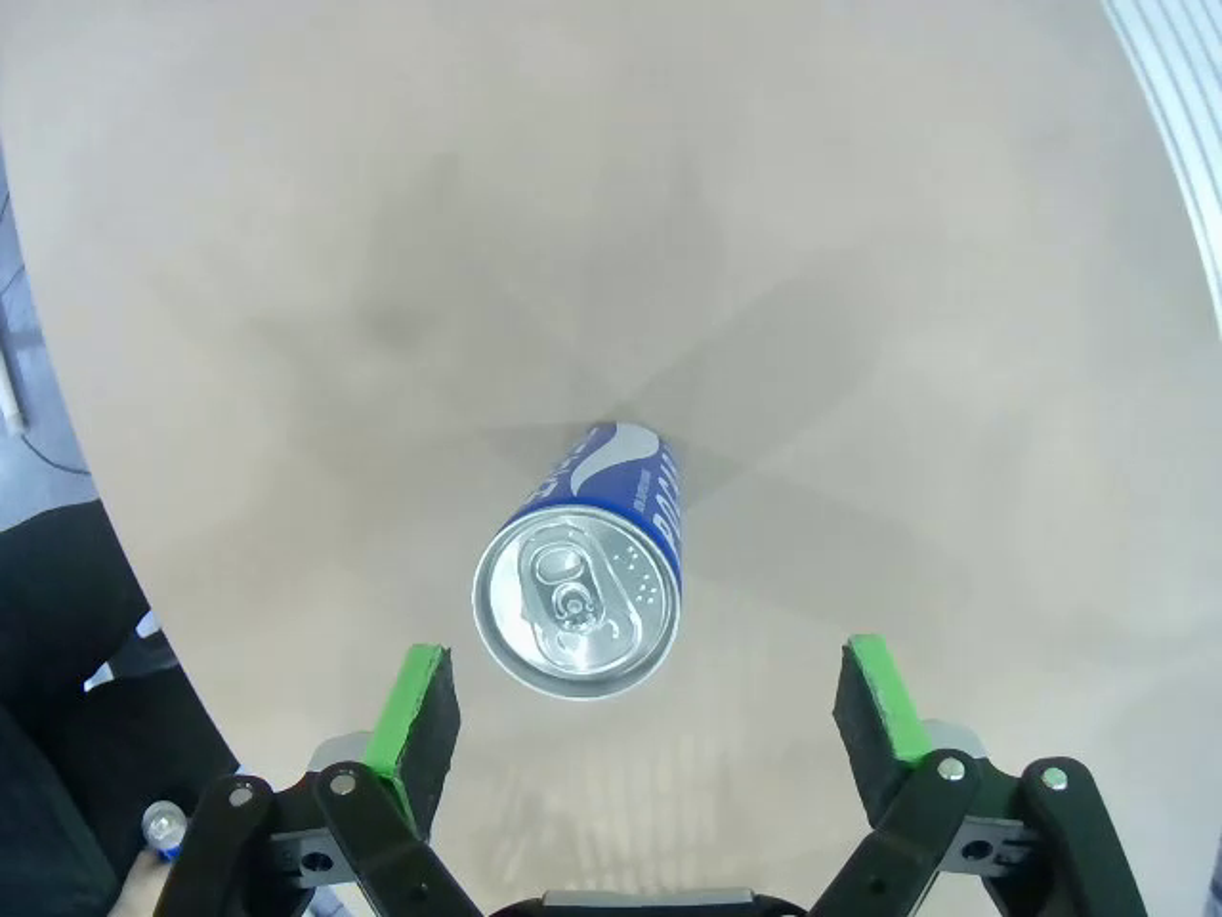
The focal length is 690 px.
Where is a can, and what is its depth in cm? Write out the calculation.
Pixel: (579, 581)
Edge pixels: (480, 560), (678, 560)
Span in the image = 678 - 480 = 198 px
True span ≈ 4.9 cm
Distance from the camera = focal length * true span / span in the image = 690 * 4.9 / 198 = 17.1 cm
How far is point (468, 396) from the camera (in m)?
0.288
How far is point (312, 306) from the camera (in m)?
0.286
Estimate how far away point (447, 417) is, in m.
0.291
